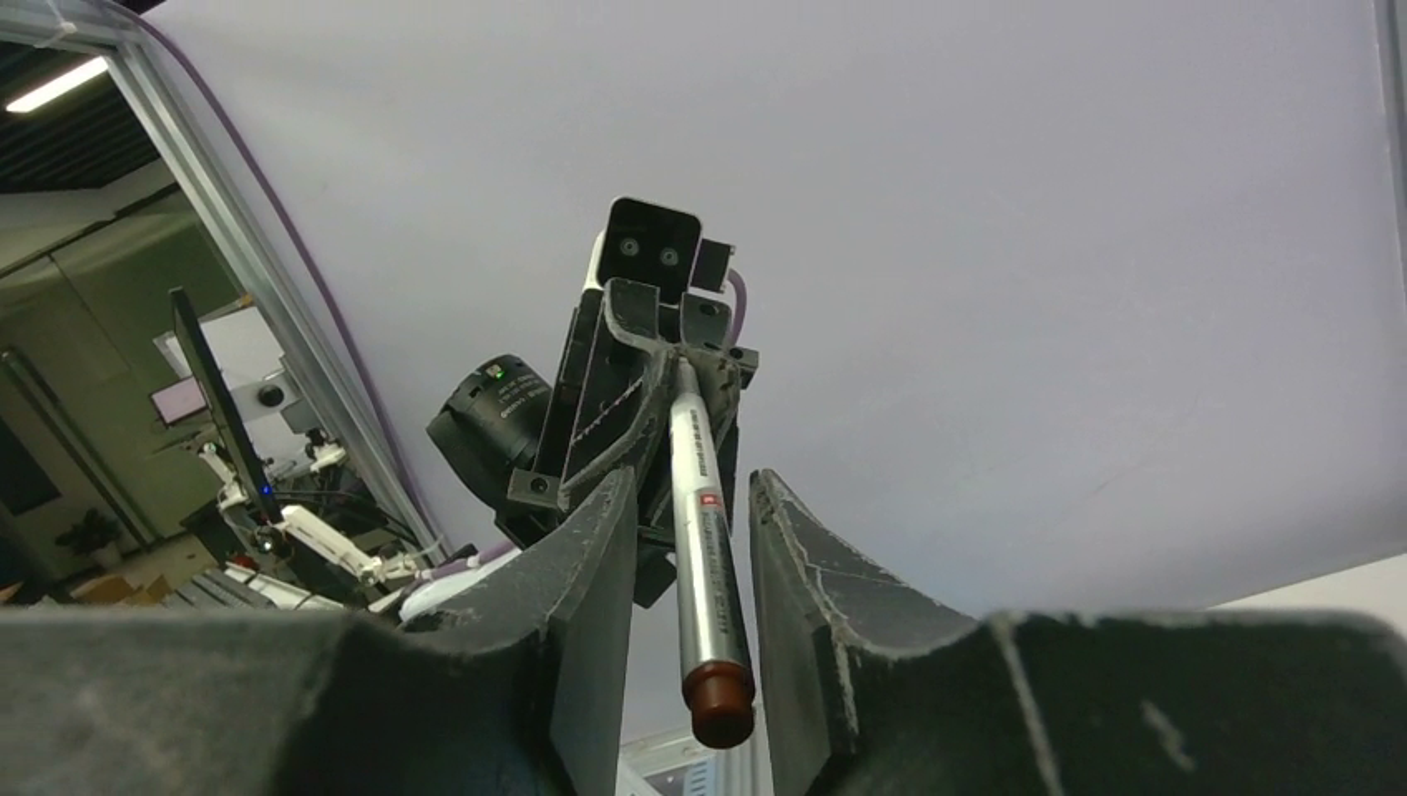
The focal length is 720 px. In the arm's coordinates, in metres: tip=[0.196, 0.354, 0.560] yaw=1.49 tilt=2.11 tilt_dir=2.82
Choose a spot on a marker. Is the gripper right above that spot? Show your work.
Marker: at (715, 667)
Going straight down, the gripper lands at: (697, 492)
Offset right in the image ≈ 0.000 m
Offset up in the image ≈ -0.047 m
Image right, in the arm's axes = (cos(yaw), sin(yaw)) = (cos(1.49), sin(1.49)) = (0.081, 0.997)
Image up, in the arm's axes = (-sin(yaw), cos(yaw)) = (-0.997, 0.081)
Move = offset right * image right + offset up * image up = 0.000 * (0.081, 0.997) + (-0.047) * (-0.997, 0.081) = (0.047, -0.004) m
Goal = tip + move = (0.196, 0.354) + (0.047, -0.004) = (0.243, 0.350) m
Distance to move = sqrt(0.047^2 + (-0.004)^2) = 0.047 m
Lined up (within 0.02 m)? 0.047 >= 0.02, so no
